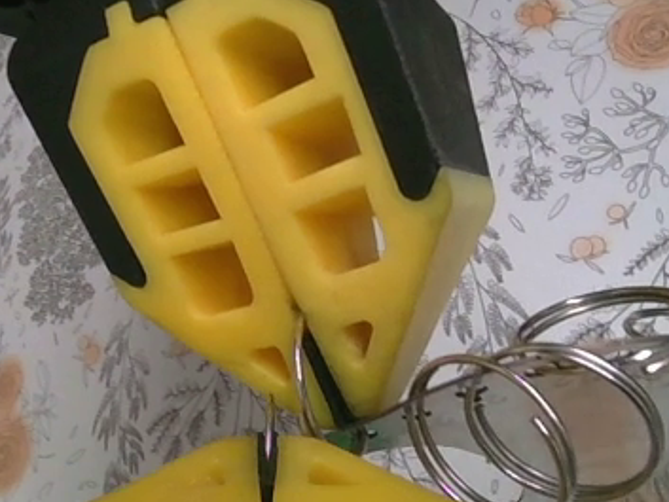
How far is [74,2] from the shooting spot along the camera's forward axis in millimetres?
93

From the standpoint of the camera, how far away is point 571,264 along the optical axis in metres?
0.315

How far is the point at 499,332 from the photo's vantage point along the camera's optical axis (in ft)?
1.040

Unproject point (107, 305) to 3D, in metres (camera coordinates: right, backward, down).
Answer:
(-0.132, -0.418, 0.032)

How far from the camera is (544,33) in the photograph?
365 mm

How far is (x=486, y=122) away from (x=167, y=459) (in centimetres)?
22.4

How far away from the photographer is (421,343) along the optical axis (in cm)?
10.9

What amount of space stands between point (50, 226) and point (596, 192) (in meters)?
0.331

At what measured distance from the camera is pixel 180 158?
9.6 centimetres

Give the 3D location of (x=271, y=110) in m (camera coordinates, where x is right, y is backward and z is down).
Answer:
(-0.008, -0.090, -0.017)

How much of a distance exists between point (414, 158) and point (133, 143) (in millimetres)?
39

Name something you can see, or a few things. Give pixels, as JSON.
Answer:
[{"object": "flat metal tag", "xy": [626, 423]}]

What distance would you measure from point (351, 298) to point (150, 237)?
29 mm

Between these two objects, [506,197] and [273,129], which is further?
[506,197]

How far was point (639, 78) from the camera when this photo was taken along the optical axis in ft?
1.097

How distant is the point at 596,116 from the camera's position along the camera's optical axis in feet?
1.103

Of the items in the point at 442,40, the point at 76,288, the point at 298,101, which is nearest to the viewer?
the point at 298,101

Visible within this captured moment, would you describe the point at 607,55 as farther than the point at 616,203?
Yes
